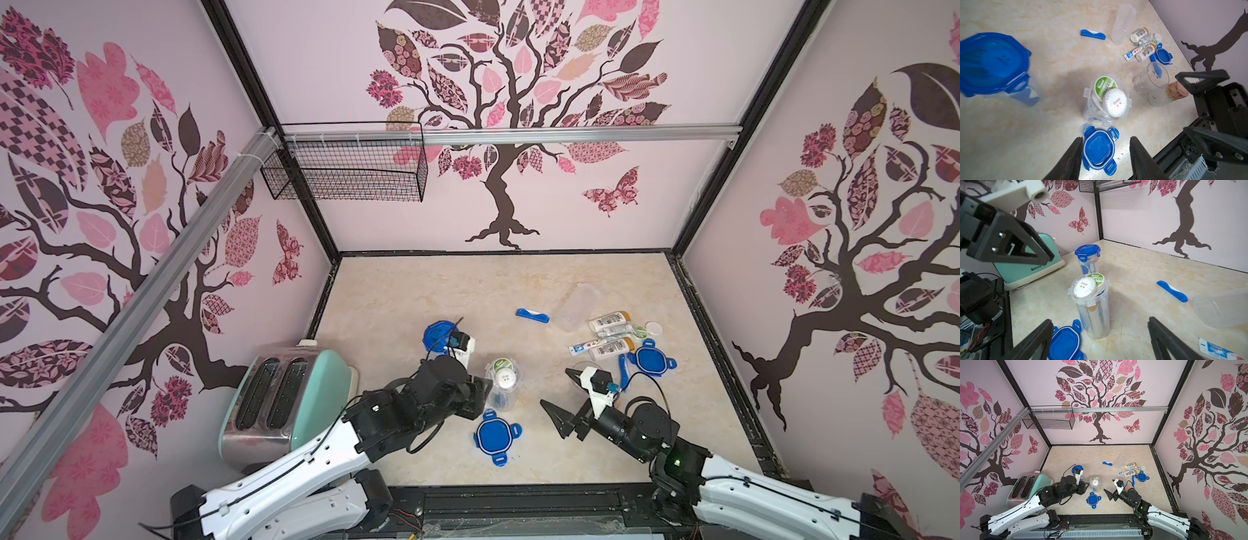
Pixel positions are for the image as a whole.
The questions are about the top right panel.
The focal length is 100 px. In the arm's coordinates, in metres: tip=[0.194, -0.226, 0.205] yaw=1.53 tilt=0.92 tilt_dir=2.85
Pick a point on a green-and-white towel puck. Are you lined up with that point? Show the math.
Green-and-white towel puck: at (1105, 85)
Going straight down, the gripper lands at: (1082, 137)
Error right in the image ≈ 0.018 m
Error up in the image ≈ 0.082 m
Image right, in the arm's axes = (cos(yaw), sin(yaw)) = (cos(1.53), sin(1.53)) = (0.041, 0.999)
Image up, in the arm's axes = (-sin(yaw), cos(yaw)) = (-0.999, 0.041)
Move = error right · image right + error up · image up = 0.018 · (0.041, 0.999) + 0.082 · (-0.999, 0.041) = (-0.081, 0.021) m
New position = tip + move = (0.194, -0.226) + (-0.081, 0.021) = (0.113, -0.205) m
Length of the move = √((-0.081)² + 0.021²) = 0.084 m
Lined up (within 0.02 m)? 0.084 ≥ 0.02, so no
